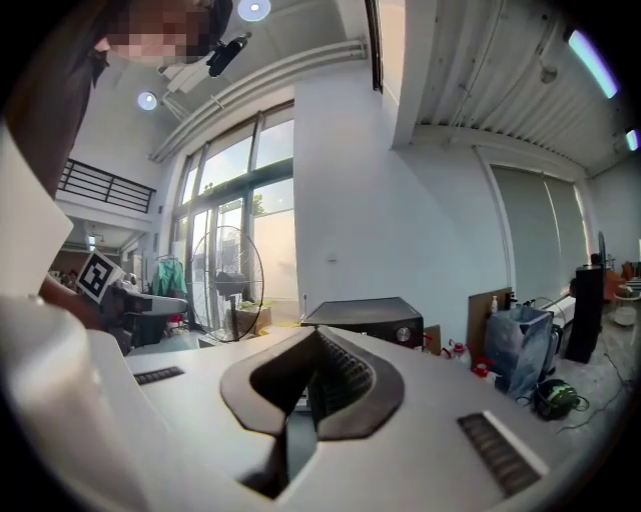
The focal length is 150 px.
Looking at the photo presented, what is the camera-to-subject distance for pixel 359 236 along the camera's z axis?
4.860ft

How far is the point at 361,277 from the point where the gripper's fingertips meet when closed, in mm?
1405

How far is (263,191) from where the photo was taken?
2.30 metres

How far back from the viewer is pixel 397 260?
1.37 meters

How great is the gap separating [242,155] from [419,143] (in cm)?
301.9

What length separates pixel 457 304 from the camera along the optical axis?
3.851 feet

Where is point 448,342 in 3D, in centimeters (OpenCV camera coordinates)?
(129.5, 90.8, 115.2)

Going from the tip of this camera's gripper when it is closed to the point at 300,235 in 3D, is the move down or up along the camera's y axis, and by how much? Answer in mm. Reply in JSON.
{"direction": "up", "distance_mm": 260}

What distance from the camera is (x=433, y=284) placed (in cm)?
126.2

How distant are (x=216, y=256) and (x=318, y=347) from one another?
2917mm

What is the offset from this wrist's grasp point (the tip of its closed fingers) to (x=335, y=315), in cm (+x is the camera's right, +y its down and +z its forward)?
(8.3, 30.3, 73.4)

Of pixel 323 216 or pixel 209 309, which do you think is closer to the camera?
pixel 323 216

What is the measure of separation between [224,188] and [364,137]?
2.50m

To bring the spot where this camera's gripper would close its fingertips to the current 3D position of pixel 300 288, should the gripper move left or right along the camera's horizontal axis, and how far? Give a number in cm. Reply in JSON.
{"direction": "left", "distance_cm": 21.9}

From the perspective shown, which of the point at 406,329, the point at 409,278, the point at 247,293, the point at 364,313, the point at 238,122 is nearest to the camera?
the point at 406,329

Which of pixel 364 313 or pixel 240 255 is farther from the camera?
pixel 240 255

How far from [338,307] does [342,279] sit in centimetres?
47.6

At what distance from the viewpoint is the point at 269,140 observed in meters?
2.38

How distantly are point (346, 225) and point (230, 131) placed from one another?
3.89 meters

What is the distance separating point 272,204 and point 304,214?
2.846 ft

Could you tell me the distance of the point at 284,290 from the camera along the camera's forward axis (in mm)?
2038

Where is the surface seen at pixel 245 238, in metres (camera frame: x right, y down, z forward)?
(-1.207, -0.252, 2.246)

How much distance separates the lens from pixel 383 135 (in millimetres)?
1485

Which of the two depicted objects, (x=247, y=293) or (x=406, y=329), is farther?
(x=247, y=293)

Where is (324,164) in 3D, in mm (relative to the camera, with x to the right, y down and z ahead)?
(24, -1069, 1642)

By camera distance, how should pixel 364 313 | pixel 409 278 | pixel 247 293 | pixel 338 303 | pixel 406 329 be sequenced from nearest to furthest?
pixel 406 329 → pixel 364 313 → pixel 338 303 → pixel 409 278 → pixel 247 293

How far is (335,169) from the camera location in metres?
1.60
